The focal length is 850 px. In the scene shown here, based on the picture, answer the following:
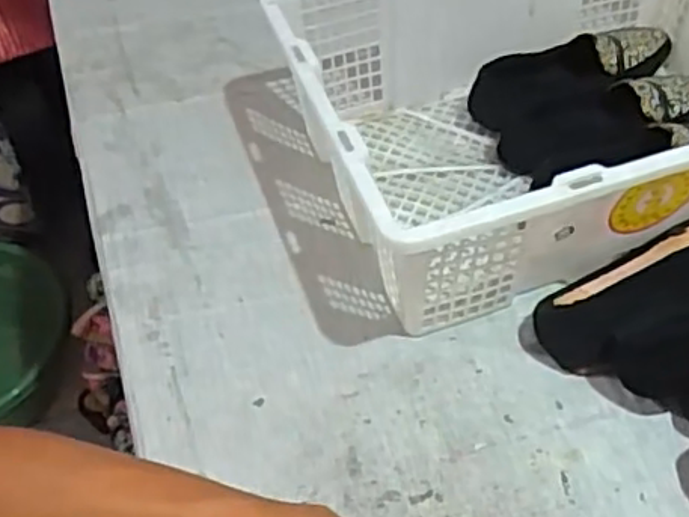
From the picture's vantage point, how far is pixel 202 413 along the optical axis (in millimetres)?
683

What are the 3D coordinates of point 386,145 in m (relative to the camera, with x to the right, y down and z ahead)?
(0.046, -0.119, 0.885)

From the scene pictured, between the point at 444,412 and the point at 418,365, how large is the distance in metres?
0.05

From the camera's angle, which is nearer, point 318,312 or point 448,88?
point 318,312

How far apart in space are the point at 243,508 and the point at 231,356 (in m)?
0.33

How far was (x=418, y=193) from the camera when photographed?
2.756ft

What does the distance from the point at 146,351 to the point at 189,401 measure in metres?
0.06

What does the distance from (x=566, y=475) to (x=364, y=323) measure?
21.2 centimetres

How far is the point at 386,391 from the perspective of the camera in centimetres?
69.5

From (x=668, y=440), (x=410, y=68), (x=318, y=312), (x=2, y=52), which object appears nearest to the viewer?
(x=668, y=440)

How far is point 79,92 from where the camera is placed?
0.93m

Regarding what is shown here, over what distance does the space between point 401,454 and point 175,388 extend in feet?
0.63

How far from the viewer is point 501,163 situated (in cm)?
86.5

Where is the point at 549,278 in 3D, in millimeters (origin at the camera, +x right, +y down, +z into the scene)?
(183, 17, 743)

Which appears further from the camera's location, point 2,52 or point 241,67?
point 2,52

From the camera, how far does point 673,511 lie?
0.62m

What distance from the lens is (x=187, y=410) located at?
0.68m

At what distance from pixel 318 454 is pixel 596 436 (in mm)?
219

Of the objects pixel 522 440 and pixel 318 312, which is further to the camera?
pixel 318 312

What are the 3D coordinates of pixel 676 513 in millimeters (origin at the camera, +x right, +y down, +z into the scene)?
(248, 190, 621)

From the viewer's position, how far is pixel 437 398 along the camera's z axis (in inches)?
27.10

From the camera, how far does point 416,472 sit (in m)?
0.65

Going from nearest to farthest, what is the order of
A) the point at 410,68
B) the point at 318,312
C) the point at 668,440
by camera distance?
1. the point at 668,440
2. the point at 318,312
3. the point at 410,68
